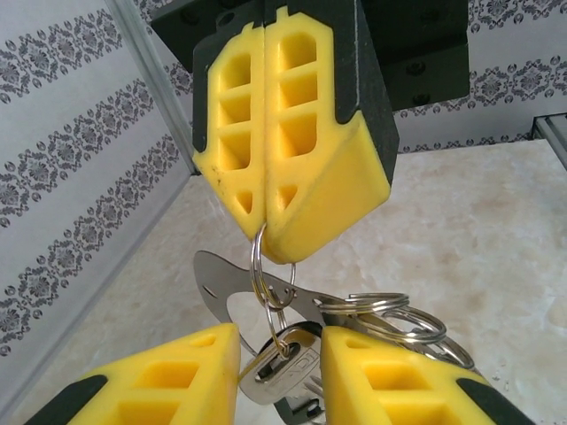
**Question:** Could you check if the point at (466, 122) is closer to the camera than 40 in?
**Answer:** Yes.

**Question:** Could you check if the point at (24, 158) is closer to the camera than 48 in?
**Answer:** Yes.

**Question:** Could you check if the point at (143, 119) is closer to the camera than 20 in?
**Answer:** No.

**Question:** Could you check if the point at (64, 235) is closer to the camera than 50 in?
**Answer:** Yes.

**Question:** Could you check if the point at (125, 393) is closer to the camera than 5.6 in?
**Answer:** Yes.

